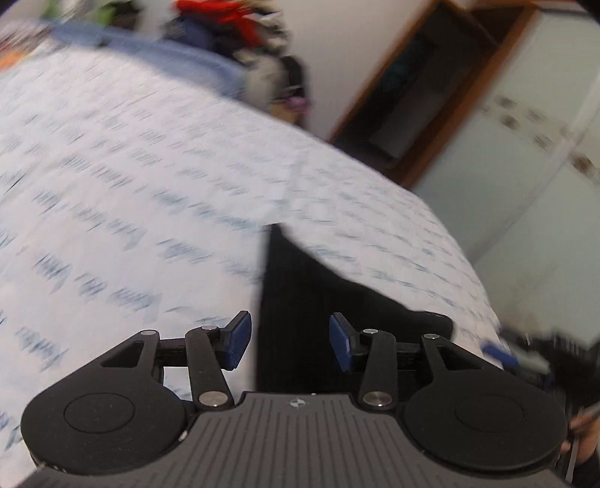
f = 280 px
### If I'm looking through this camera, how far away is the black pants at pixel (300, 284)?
0.278 metres.

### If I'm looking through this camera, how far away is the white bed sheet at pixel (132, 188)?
0.257 metres.

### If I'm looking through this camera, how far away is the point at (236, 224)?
0.304 metres.

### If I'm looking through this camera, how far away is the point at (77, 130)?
0.262 metres.

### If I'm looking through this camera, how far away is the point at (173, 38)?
1.238 metres.

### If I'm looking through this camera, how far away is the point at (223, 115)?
0.515 metres.

